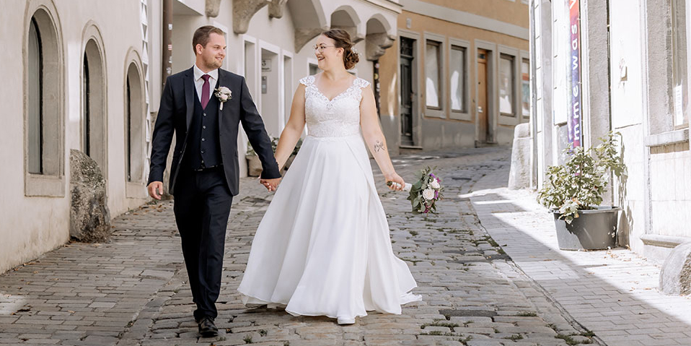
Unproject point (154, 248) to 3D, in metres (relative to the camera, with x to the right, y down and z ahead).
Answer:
(-2.03, 0.81, 10.19)

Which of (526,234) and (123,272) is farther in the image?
(526,234)

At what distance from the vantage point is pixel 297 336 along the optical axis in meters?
5.50

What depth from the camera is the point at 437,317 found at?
6.26 meters

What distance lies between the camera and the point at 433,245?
10.5 metres

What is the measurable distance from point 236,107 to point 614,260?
15.3 feet

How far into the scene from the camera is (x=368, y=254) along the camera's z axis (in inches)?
247

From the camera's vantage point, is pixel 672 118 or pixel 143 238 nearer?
pixel 672 118

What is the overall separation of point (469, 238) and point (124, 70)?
5.57 metres

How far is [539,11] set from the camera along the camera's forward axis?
51.4 feet

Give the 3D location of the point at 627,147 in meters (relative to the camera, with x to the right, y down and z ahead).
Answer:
(2.87, -0.26, 9.75)

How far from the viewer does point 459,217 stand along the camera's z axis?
13.5 meters

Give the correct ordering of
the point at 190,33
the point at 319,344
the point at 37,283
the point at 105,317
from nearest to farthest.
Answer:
the point at 319,344, the point at 105,317, the point at 37,283, the point at 190,33

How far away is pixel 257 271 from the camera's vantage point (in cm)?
630

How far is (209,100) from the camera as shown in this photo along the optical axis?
5847 mm

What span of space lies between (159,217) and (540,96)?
6621 mm

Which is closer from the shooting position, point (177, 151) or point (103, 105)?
point (177, 151)

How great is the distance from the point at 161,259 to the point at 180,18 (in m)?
8.48

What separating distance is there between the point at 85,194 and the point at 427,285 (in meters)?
4.61

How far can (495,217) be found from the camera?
519 inches

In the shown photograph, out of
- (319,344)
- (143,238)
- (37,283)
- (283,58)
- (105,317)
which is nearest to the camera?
(319,344)

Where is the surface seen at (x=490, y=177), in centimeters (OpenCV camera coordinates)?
(298, 9, 1961)

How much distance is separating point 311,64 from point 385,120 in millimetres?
3849
